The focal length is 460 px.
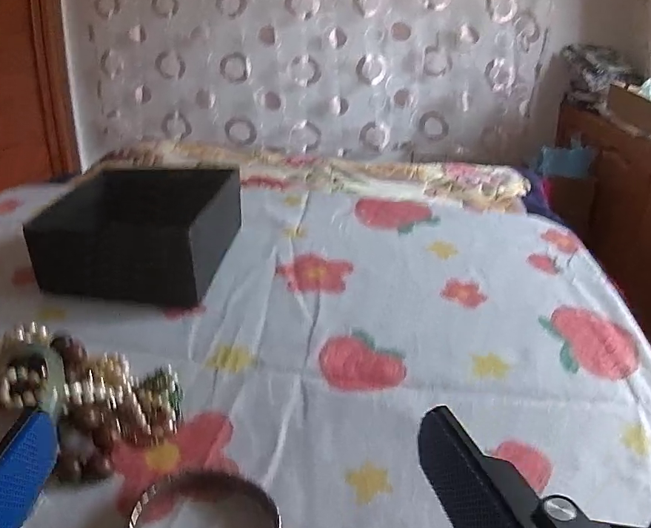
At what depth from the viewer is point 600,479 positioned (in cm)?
17.7

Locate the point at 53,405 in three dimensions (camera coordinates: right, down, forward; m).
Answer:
(-0.114, 0.061, 0.162)

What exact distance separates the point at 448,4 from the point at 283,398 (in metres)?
2.091

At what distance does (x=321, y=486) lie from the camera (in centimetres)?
17.7

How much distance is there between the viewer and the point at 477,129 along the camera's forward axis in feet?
6.691

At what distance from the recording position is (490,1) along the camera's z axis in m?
1.748

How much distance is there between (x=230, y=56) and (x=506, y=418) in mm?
2112

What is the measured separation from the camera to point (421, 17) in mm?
1835

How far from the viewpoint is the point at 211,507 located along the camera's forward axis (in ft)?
0.532

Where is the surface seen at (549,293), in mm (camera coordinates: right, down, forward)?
(176, 20, 325)

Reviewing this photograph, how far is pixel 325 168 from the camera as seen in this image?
1.410 meters

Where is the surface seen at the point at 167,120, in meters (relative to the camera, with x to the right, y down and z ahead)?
(-0.775, -0.740, 2.128)

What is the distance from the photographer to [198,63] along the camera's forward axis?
198.7 centimetres

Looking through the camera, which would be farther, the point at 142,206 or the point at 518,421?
the point at 142,206

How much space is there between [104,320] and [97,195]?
0.142 m

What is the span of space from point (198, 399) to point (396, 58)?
204.4cm

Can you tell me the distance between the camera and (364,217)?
0.420 meters

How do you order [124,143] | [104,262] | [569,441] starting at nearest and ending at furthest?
[569,441], [104,262], [124,143]

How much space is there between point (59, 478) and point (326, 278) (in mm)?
219

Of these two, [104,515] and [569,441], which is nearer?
[104,515]

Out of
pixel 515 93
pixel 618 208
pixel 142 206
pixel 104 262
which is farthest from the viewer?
pixel 515 93

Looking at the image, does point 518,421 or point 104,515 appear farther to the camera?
point 518,421

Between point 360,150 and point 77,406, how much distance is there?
6.918 feet
